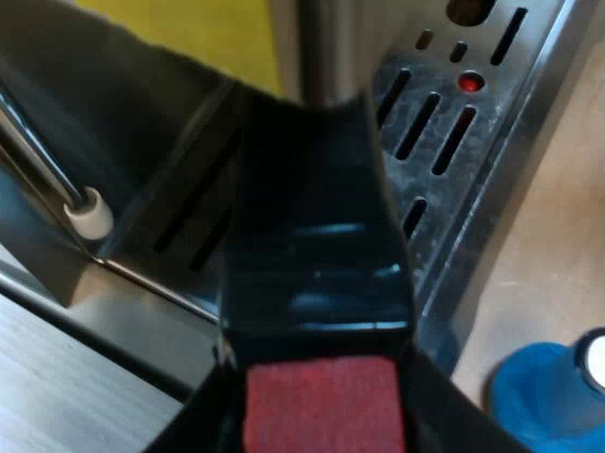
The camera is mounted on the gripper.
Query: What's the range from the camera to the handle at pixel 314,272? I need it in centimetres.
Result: approximately 8.8 cm
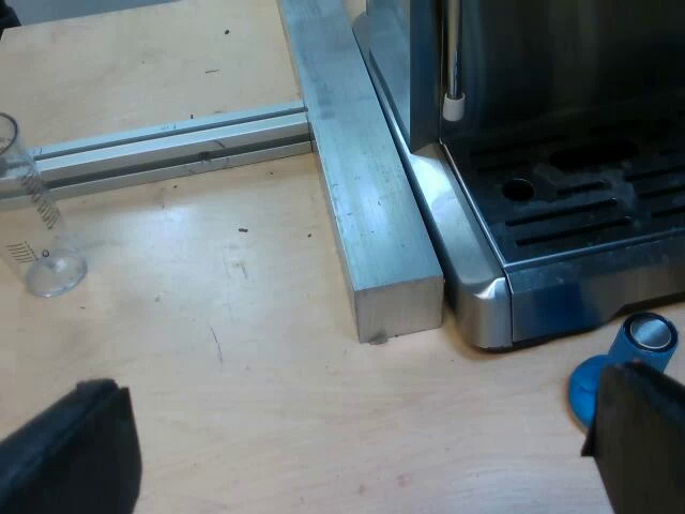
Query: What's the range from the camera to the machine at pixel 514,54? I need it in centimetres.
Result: approximately 38.7 cm
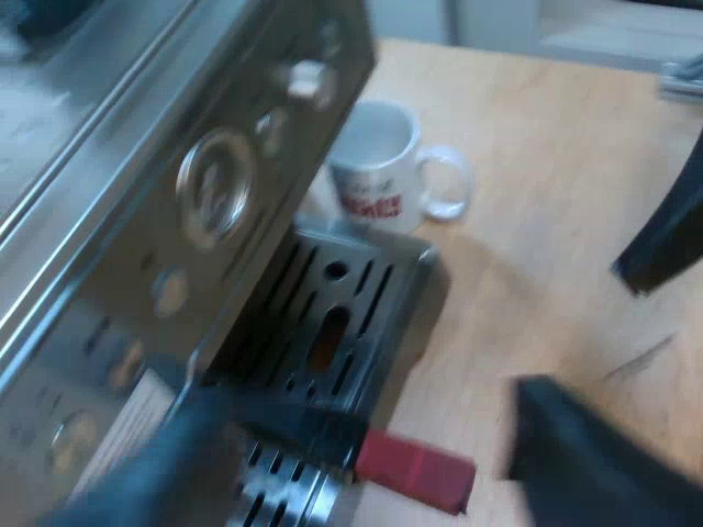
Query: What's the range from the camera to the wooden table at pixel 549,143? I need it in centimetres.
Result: approximately 61.9 cm
